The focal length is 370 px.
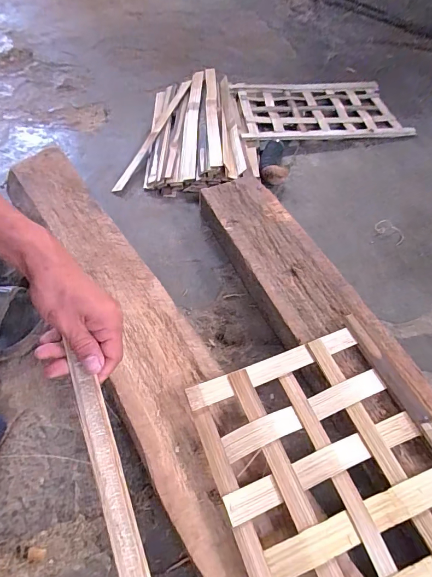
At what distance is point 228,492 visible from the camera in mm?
331

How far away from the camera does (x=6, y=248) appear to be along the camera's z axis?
0.313 m

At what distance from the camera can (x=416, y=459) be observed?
1.171 ft

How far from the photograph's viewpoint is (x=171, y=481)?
0.351 metres

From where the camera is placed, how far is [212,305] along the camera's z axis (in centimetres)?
53.8

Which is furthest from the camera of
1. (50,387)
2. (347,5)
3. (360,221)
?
(347,5)

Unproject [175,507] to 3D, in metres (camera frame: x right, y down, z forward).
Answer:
(-0.038, 0.201, 0.338)

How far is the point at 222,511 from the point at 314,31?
4.629 ft

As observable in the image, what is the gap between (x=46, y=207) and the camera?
1.946 ft

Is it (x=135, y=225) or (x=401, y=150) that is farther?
(x=401, y=150)

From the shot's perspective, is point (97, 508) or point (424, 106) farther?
point (424, 106)

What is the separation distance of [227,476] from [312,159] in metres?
0.623

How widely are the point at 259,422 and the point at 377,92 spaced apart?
84.6 centimetres

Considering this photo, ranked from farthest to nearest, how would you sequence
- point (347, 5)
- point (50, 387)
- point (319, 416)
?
1. point (347, 5)
2. point (50, 387)
3. point (319, 416)

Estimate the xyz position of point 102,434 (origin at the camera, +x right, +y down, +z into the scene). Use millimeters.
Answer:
(-98, 125, 315)

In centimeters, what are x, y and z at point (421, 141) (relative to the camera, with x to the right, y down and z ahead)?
(42.2, -30.1, 75.0)

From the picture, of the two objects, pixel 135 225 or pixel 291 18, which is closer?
pixel 135 225

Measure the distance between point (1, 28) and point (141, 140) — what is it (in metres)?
1.162

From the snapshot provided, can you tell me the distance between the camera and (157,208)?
67.6cm

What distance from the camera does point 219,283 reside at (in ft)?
1.843

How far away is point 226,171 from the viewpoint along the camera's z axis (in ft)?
2.188

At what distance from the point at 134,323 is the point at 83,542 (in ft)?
0.765

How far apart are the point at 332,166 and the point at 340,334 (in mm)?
434
